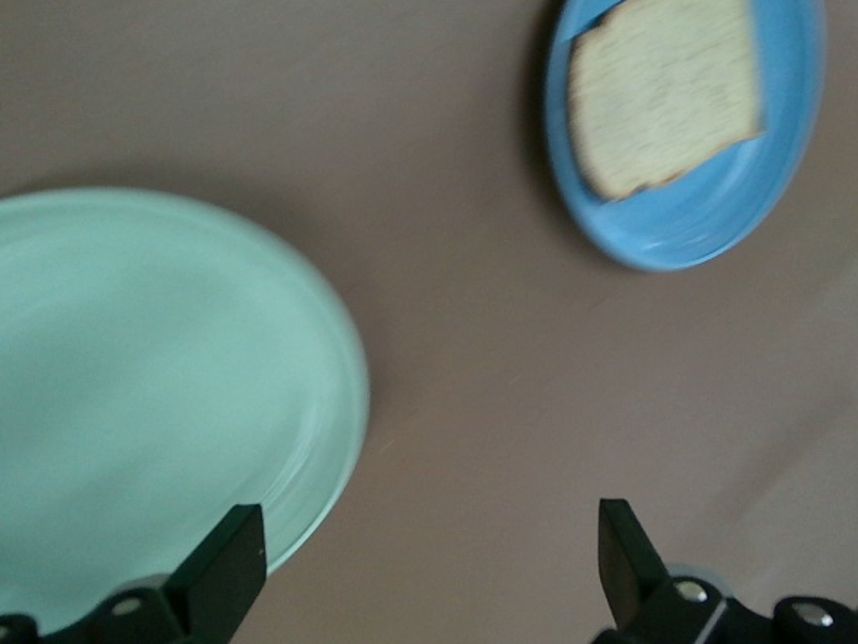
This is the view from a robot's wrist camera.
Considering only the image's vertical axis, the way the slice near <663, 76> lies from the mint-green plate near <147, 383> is up.
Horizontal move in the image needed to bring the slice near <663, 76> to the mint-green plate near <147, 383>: left.
